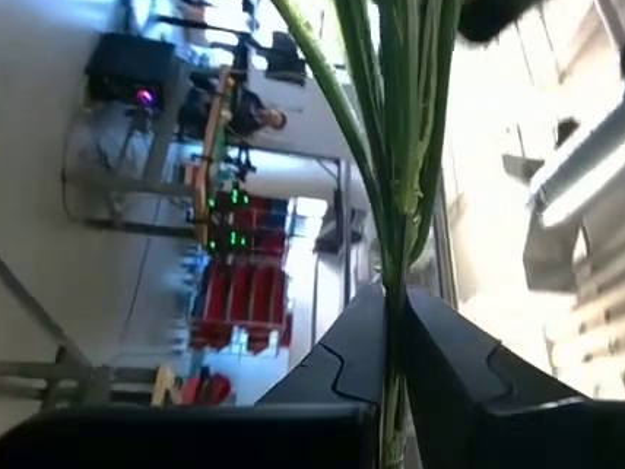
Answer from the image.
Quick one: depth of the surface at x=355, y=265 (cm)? About 482.1 centimeters from the camera.
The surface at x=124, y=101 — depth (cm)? Its depth is about 318.2 centimeters.
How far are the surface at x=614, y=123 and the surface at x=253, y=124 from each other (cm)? roughly 274.7 centimeters
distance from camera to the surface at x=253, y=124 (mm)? About 3951 millimeters.
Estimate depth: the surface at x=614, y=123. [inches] It's 74.5 inches away.
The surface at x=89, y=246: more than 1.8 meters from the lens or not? yes
